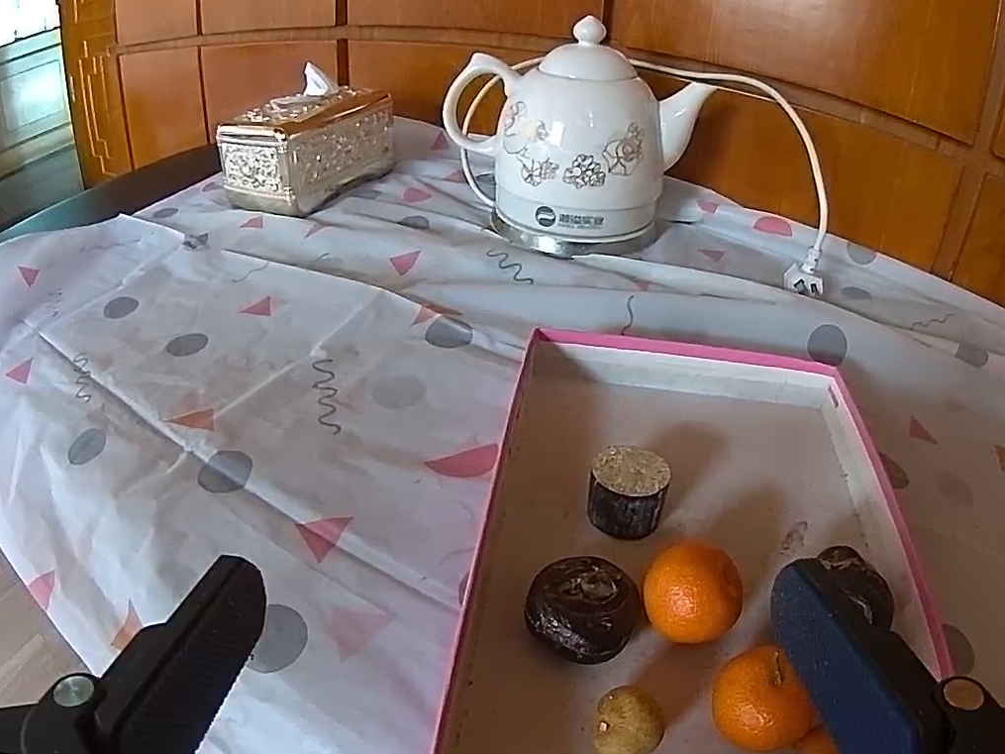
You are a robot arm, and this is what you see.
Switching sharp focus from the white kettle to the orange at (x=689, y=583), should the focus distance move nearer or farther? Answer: Nearer.
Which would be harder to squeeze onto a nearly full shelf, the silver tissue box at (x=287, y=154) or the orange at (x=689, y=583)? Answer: The silver tissue box.
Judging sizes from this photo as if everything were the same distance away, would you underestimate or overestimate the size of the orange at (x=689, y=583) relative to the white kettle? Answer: Overestimate.
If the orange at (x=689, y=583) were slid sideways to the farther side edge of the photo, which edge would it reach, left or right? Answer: Left.
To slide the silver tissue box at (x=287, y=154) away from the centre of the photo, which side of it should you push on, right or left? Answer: Right.
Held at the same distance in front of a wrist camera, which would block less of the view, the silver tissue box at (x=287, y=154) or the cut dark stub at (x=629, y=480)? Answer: The cut dark stub.
